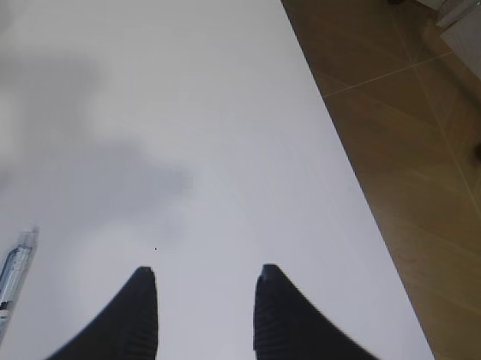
The pen on the left side of the tool? -> yes
